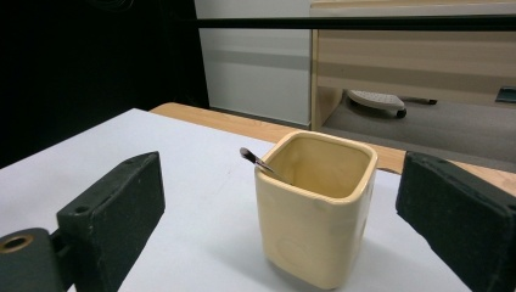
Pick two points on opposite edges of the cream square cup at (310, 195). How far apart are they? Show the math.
Actual size ≈ 12.6 cm
Endpoints: (292, 273), (325, 134)
Apparent size = √((325 − 292)² + (273 − 134)²) = 143 px
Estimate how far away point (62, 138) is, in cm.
120.3
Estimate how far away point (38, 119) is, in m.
1.10
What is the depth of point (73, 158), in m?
0.45
